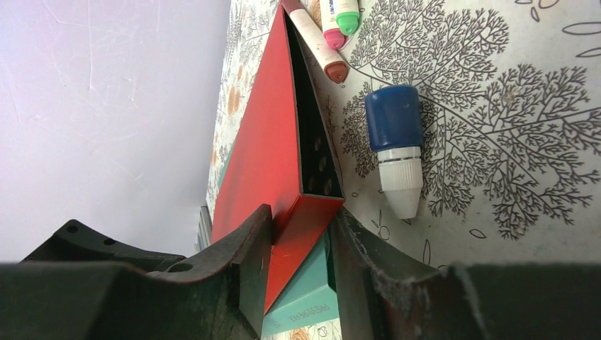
(1) What's the camera depth reading for the point at (184, 245)?
A) 0.481m B) 0.721m
Solution: B) 0.721m
(2) Is it the case that the point at (544, 261) is closer to the camera than the point at (201, 176)?
A) Yes B) No
Solution: A) Yes
(3) Checking: how far is the point at (431, 90) from my camera right now?
A) 0.181m B) 0.270m C) 0.122m
Solution: C) 0.122m
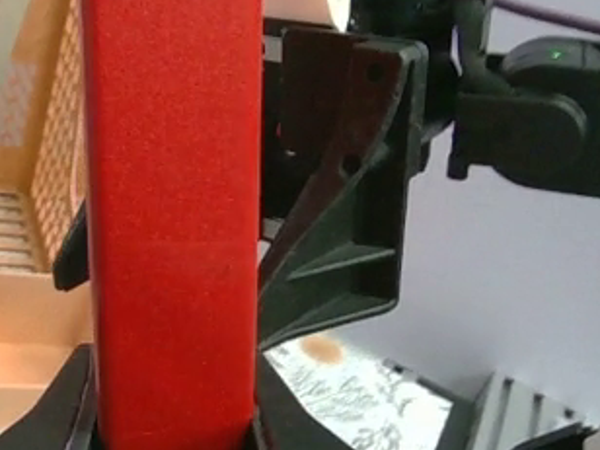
(4) What's the camera depth reading for the point at (509, 410)?
A) 2.024m B) 0.783m C) 1.259m D) 3.255m
Solution: B) 0.783m
(5) Is it the case that the point at (289, 131) is closer to the camera than the point at (326, 384)?
A) Yes B) No
Solution: A) Yes
(6) Checking: how far is the point at (357, 65) from my camera right now?
A) 0.446m B) 0.304m
Solution: B) 0.304m
